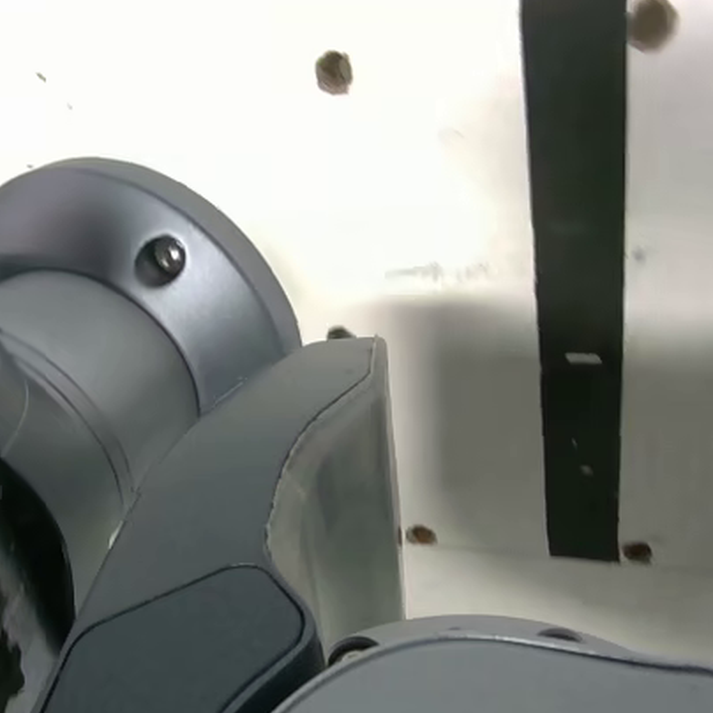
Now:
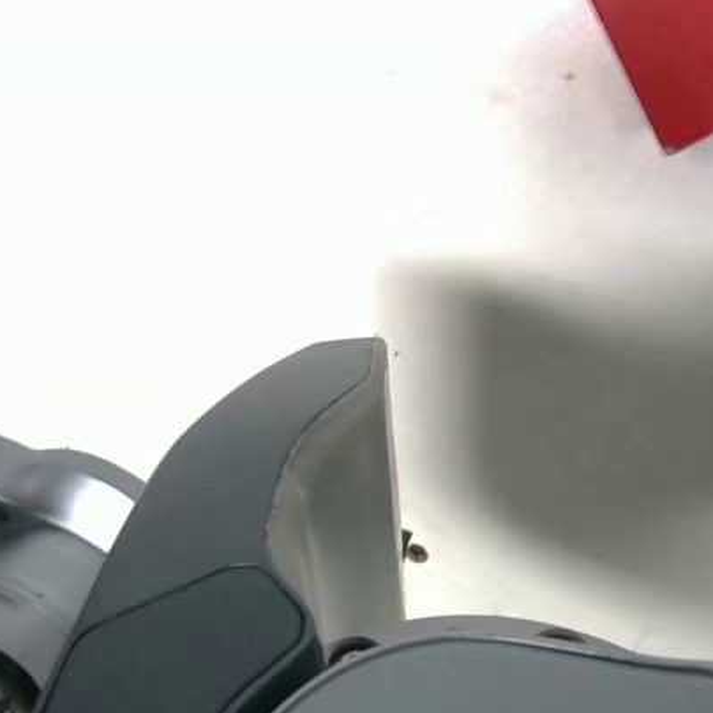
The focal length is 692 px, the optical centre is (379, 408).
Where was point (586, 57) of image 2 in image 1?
out of view
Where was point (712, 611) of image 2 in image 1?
out of view
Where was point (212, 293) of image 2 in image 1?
out of view
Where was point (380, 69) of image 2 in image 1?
out of view
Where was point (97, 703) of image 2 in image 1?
on the gripper
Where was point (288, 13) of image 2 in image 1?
out of view
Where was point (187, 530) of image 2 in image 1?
on the gripper
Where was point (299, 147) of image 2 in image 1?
out of view
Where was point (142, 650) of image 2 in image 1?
on the gripper
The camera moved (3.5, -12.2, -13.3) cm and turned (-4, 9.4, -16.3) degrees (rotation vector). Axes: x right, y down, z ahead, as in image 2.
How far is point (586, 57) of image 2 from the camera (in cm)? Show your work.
Same point in image 1: out of view, so can't triangulate
Estimated depth ≈ 16.1 cm
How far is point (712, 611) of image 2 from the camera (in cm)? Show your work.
Same point in image 1: out of view, so can't triangulate
Estimated depth ≈ 23.4 cm
